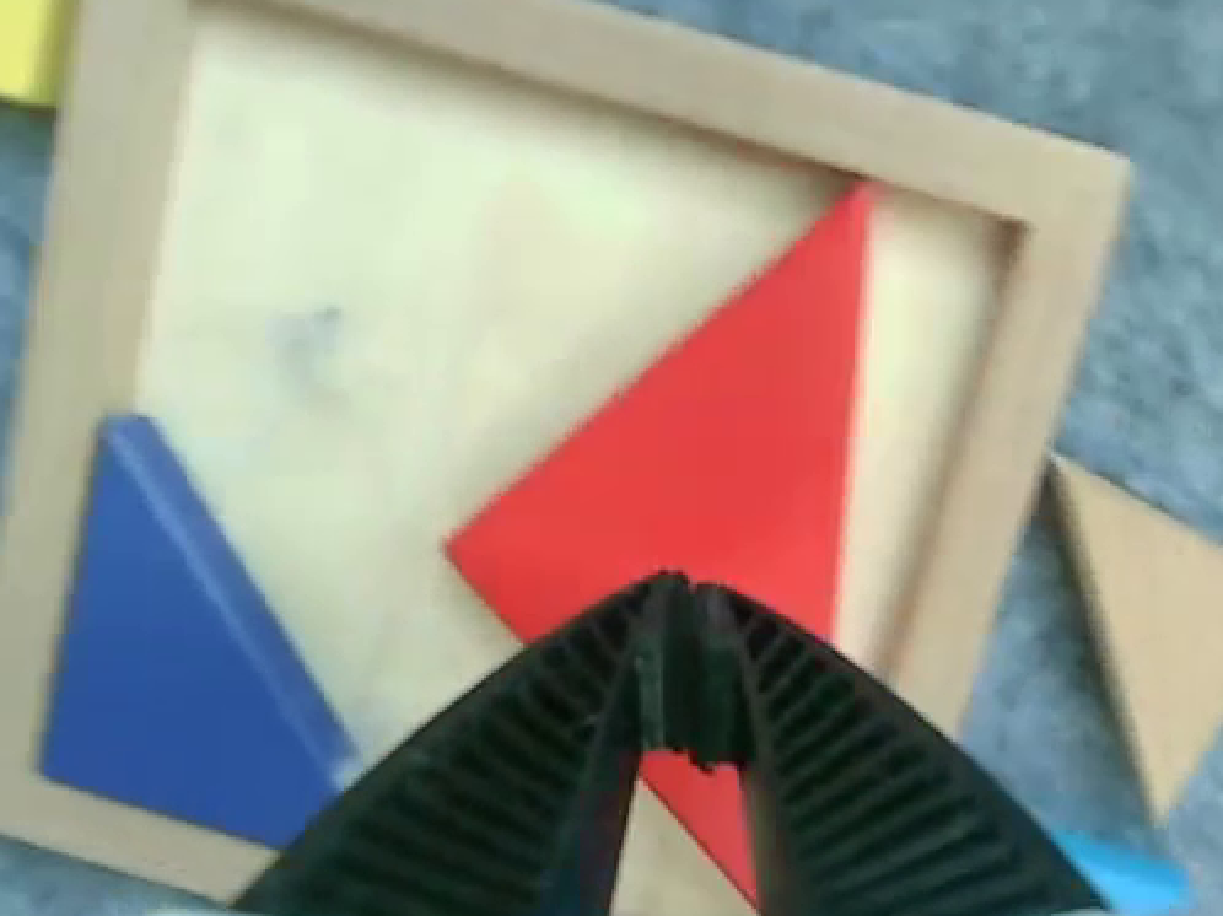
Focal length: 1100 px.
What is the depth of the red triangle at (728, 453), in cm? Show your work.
True size ≈ 3.4 cm
Edges: (654, 367), (837, 579)
Size in the image = sqrt((837 - 654)^2 + (579 - 367)^2) = 280 px
Depth = focal length * true size / size in the image = 1100 * 3.4 / 280 = 13.4 cm
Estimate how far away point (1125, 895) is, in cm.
13.6
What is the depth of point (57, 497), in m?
0.137
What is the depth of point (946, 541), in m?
0.133
